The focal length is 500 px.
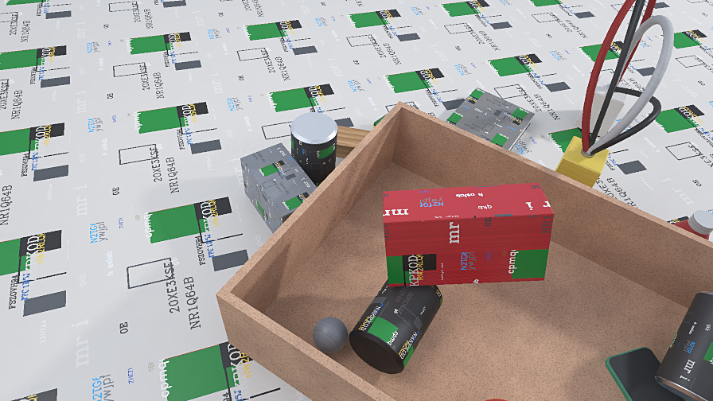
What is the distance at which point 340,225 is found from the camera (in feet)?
2.45

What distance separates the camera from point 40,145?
807 millimetres

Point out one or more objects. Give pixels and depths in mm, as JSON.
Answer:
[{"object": "box", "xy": [467, 235], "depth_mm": 550}, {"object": "can", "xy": [314, 145], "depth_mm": 689}, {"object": "ball", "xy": [329, 335], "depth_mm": 590}]

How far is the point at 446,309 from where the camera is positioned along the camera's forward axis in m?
0.67

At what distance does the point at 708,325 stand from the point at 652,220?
0.14 metres

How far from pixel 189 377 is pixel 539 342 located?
0.44 meters

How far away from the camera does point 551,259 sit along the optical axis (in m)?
0.73

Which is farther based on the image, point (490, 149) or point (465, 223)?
point (490, 149)

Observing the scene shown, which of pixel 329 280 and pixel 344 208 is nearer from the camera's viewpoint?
pixel 329 280

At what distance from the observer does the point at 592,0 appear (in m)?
1.27

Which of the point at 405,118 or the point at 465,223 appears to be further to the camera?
the point at 405,118

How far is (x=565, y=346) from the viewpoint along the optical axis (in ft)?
2.13

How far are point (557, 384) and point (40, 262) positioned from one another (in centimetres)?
68.4

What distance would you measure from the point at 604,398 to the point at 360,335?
31.1cm

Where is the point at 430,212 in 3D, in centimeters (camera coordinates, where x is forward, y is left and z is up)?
(55.1, -8.1, -1.4)

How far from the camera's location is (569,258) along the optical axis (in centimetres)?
74.0

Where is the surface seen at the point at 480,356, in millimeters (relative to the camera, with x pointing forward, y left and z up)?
(630, -155, -196)

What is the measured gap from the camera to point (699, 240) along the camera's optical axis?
0.63 meters
